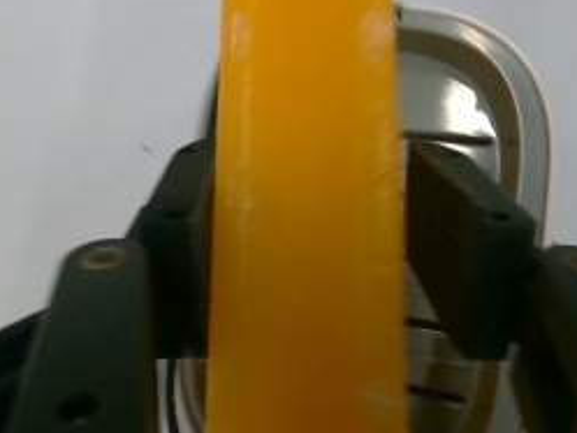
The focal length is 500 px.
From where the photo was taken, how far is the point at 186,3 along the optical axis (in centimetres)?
18.3

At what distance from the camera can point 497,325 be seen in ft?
0.269

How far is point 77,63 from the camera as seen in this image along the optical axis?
7.08 inches

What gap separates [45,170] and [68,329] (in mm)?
132

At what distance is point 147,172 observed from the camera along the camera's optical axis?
0.175 meters

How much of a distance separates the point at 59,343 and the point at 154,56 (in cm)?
14.4

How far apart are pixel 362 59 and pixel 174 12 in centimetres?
12.8

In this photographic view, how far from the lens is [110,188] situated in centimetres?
17.4

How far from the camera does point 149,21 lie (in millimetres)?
182

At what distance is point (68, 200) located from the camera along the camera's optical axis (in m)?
0.174

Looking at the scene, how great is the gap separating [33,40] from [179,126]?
0.211 ft

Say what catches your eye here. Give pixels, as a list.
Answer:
- sponge [309, 202]
- dish [487, 112]

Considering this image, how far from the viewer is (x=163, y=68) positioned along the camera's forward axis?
180 millimetres

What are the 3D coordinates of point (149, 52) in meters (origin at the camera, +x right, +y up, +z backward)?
(-0.051, 0.060, -0.181)

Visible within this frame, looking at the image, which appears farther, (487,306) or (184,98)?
(184,98)

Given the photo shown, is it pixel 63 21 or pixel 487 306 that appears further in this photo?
pixel 63 21

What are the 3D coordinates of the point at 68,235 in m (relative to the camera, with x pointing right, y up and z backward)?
(-0.076, -0.006, -0.172)

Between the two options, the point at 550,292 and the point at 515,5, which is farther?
the point at 515,5
